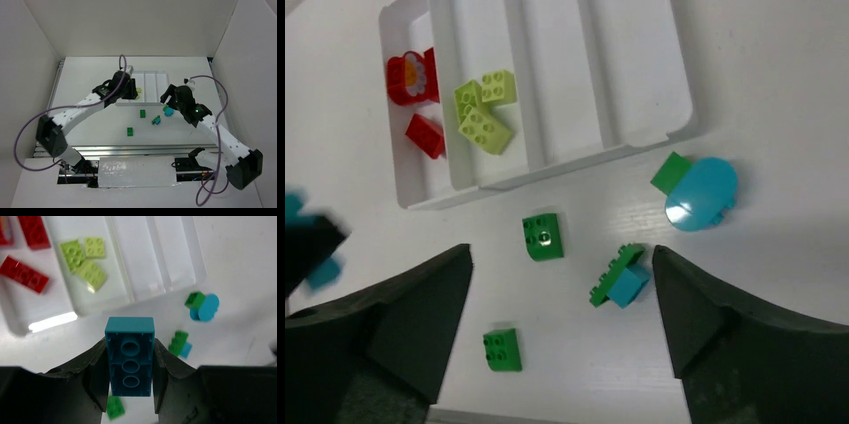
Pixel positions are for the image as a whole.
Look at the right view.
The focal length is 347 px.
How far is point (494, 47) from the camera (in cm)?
40.3
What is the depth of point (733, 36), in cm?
28.7
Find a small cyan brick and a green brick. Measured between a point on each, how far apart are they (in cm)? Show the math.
Small cyan brick: pixel (628, 287), depth ≈ 29.5 cm
Green brick: pixel (670, 170), depth ≈ 27.9 cm
Gap across the image ≈ 10.3 cm
Depth gap = 29.5 - 27.9 = 1.6 cm
Straight-line distance = sqrt(gap across the image^2 + depth gap^2) = sqrt(10.3^2 + 1.6^2) = 10.4 cm
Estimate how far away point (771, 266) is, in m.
0.272
